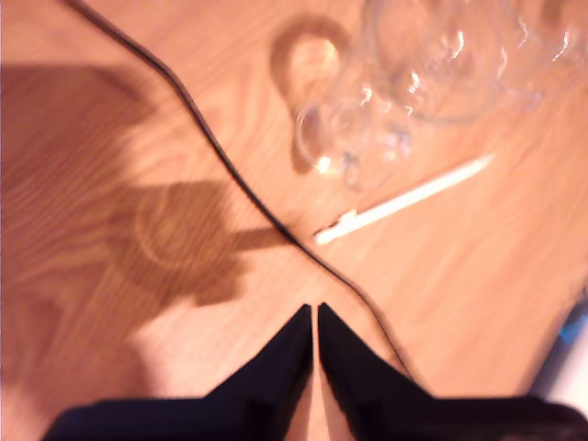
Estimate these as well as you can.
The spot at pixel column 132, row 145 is 0 cm above the table.
